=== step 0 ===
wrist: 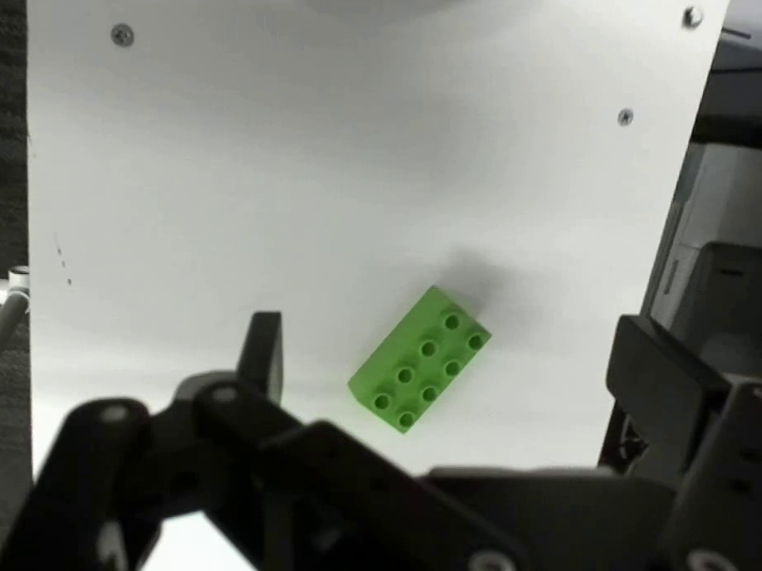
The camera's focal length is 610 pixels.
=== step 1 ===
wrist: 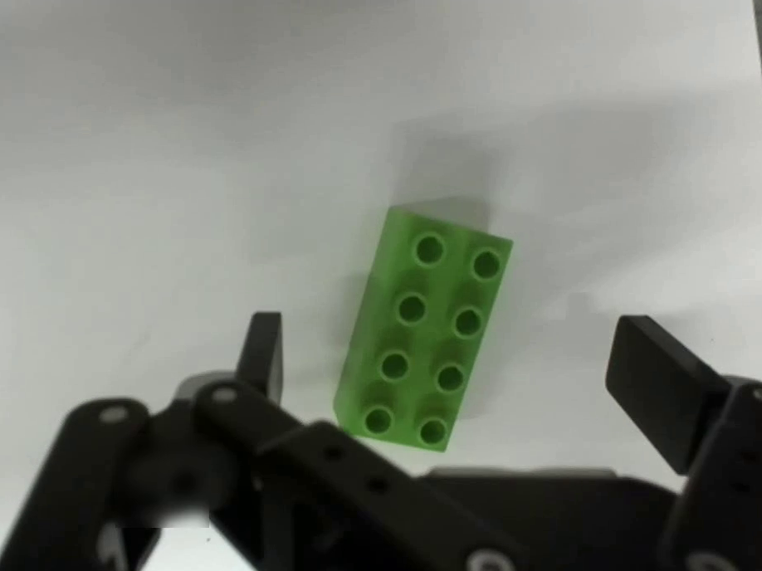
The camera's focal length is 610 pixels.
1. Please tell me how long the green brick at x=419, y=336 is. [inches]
2.7in
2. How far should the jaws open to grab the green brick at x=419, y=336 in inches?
1.5in
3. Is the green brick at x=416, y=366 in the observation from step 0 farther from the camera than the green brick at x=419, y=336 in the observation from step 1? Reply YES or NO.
YES
